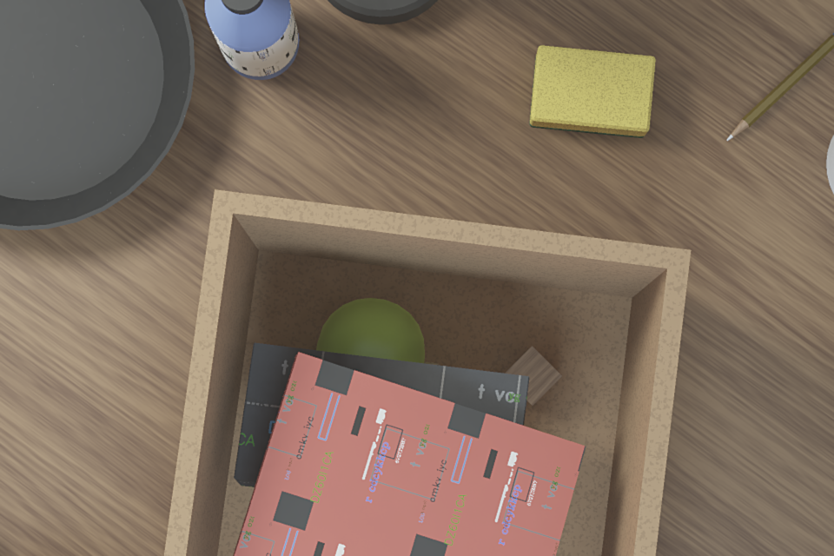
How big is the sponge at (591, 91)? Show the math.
Physical size: about 8.6 cm
Edge pixels: (532, 86), (652, 97)
Size in the image = sqrt((652 - 532)^2 + (97 - 86)^2) = 121 px
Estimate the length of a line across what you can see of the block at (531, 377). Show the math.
Physical size: about 3.0 cm
Edge pixels: (516, 361), (545, 391)
Size in the image = sqrt((545 - 516)^2 + (391 - 361)^2) = 42 px
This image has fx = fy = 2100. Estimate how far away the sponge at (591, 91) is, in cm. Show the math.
Depth = focal length * physical size / size in the image = 2100 * 8.6 / 121 = 149.3 cm
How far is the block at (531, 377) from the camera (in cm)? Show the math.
Depth = focal length * physical size / size in the image = 2100 * 3.0 / 42 = 150.0 cm
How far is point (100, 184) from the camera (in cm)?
153.0
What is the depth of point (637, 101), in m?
1.511
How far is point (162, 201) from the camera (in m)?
1.537
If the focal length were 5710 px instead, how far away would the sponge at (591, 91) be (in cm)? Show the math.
Depth = focal length * physical size / size in the image = 5710 * 8.6 / 121 = 405.8 cm
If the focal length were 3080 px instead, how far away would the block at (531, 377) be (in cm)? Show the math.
Depth = focal length * physical size / size in the image = 3080 * 3.0 / 42 = 220.0 cm
